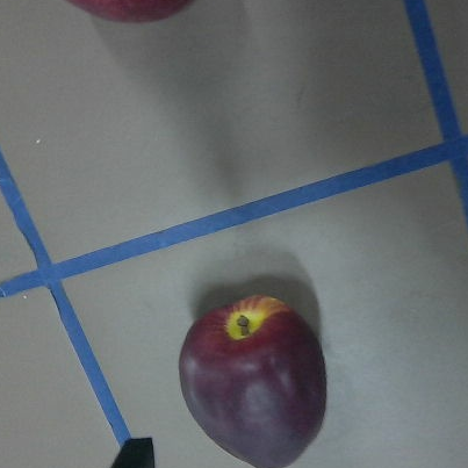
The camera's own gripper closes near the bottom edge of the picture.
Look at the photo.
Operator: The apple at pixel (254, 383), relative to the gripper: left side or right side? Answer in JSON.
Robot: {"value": "left"}
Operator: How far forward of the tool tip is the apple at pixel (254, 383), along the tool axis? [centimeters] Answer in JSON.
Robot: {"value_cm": 9.0}
